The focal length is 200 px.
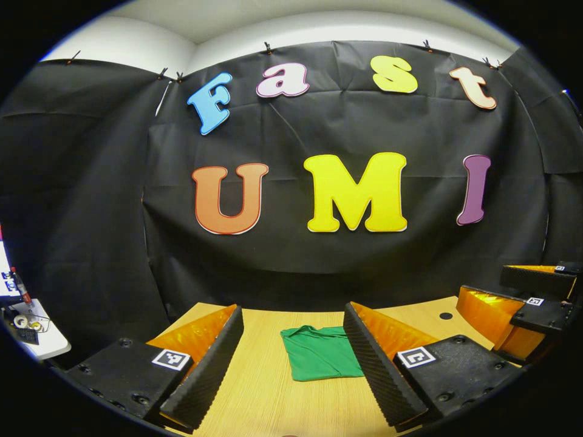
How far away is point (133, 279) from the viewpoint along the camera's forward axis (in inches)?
21.92

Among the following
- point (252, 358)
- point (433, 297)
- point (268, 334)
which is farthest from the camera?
point (433, 297)

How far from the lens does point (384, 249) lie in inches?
21.83

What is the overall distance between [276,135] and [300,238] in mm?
384

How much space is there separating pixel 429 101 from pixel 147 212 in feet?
3.886

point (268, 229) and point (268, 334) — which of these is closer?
point (268, 334)

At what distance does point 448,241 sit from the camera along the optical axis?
0.497 metres

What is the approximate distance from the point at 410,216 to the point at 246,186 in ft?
1.763

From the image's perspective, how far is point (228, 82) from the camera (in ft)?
1.875

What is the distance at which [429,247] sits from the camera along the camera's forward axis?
51.9cm

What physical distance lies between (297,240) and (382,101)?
1.971 feet

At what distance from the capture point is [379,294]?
0.579 m

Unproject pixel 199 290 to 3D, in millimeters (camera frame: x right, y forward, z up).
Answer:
(-381, 689, -335)

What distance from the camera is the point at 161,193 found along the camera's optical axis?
0.641 m

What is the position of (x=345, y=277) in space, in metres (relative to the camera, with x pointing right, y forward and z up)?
(0.175, 0.591, -0.219)

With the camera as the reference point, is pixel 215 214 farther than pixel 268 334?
Yes

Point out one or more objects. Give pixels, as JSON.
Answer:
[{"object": "pale wooden table", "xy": [265, 394]}]

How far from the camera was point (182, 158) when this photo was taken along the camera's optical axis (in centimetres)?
64.6
